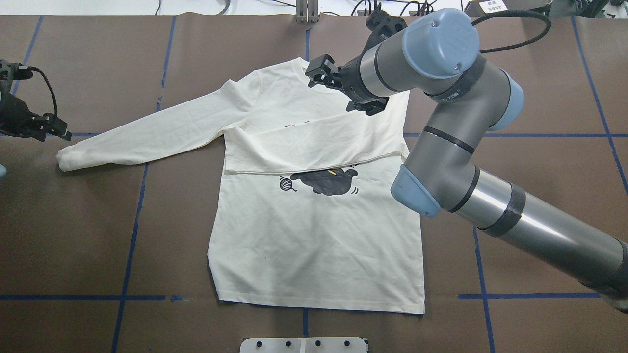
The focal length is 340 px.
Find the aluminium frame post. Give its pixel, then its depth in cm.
(306, 11), 99.0 cm
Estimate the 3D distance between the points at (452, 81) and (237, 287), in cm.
60.0
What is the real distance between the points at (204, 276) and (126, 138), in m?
0.420
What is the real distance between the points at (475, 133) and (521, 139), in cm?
56.0
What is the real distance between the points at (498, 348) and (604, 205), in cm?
44.9
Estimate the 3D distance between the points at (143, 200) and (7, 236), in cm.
30.9
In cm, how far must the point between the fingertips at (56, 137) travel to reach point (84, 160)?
9.2
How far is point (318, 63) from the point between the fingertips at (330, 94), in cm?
10.6
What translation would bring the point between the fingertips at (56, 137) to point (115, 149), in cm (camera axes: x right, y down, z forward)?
12.5, 2.6, 3.3
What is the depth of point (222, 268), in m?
0.763
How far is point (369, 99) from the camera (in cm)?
54.1
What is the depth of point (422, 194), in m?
0.460
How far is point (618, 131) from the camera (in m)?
0.914
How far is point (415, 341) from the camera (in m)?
0.730
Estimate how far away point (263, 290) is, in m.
0.751
